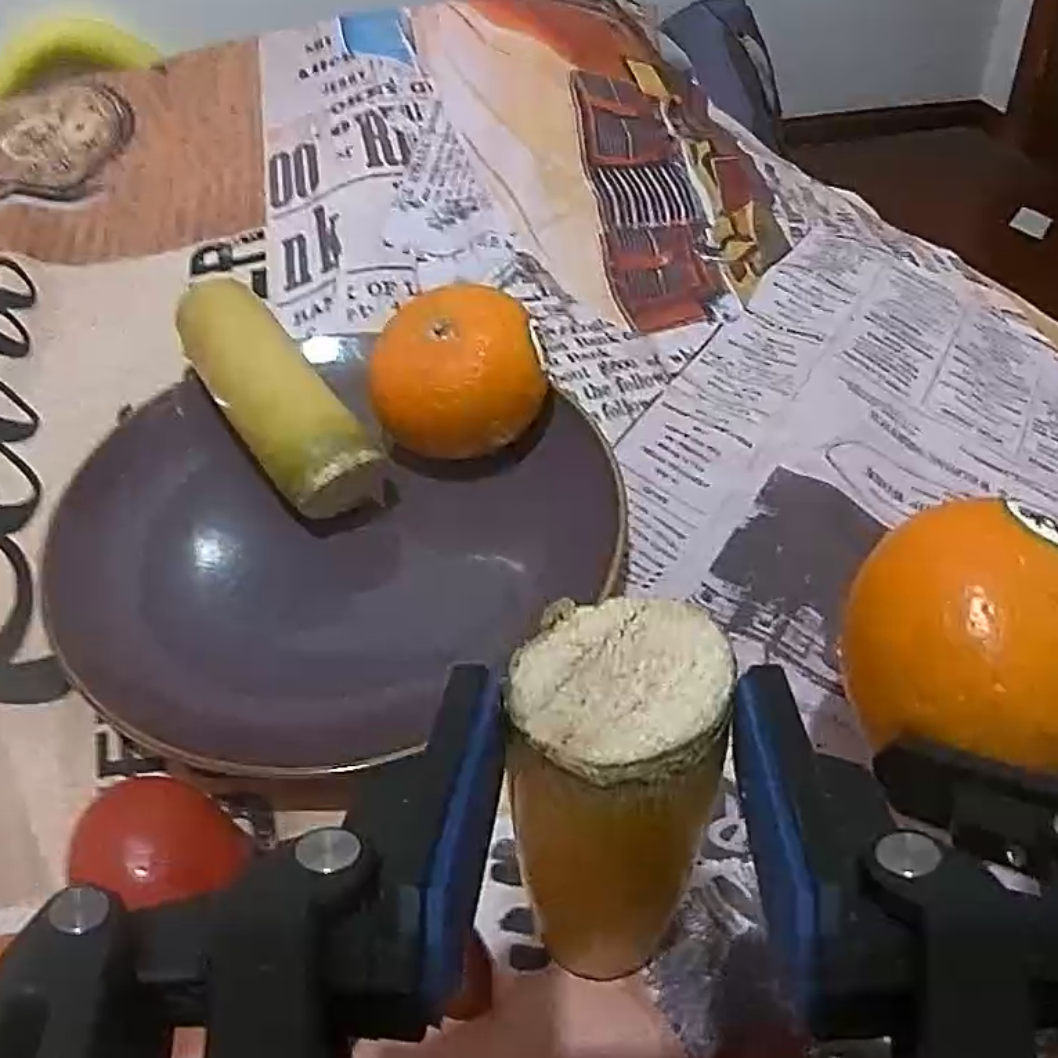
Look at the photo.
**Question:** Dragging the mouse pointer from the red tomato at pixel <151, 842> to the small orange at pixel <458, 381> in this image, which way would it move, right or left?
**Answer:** Right

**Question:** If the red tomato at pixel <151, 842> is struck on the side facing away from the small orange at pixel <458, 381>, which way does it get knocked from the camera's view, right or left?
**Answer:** Right

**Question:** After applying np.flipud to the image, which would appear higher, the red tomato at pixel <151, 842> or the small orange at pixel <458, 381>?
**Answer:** The red tomato

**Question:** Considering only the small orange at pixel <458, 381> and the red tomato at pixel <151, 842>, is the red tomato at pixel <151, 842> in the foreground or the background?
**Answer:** The foreground

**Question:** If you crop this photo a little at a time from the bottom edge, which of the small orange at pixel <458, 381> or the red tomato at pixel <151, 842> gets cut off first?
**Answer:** The red tomato

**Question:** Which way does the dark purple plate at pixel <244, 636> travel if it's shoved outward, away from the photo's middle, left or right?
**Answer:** Left

